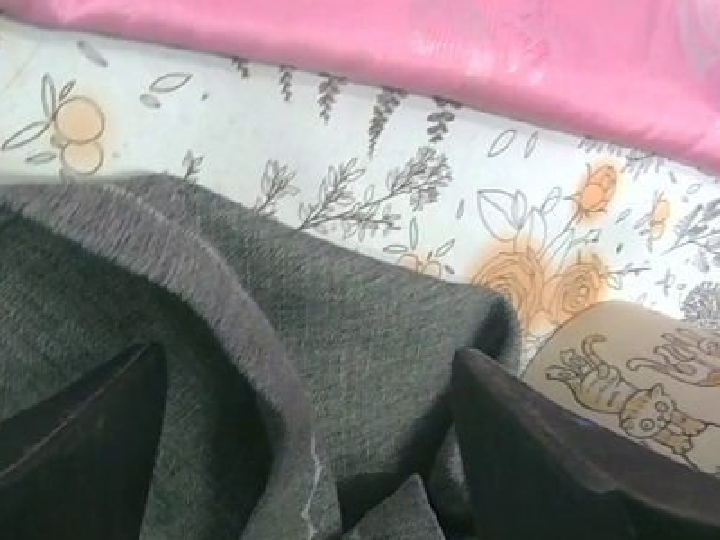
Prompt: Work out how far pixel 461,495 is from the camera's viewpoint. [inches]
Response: 8.6 in

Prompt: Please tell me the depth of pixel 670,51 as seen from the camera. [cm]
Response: 24.3 cm

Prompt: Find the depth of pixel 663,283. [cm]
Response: 30.4 cm

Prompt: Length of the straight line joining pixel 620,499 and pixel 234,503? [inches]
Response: 5.8 in

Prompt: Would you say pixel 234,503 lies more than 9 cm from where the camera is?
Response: yes

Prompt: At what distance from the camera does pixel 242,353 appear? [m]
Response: 0.141 m

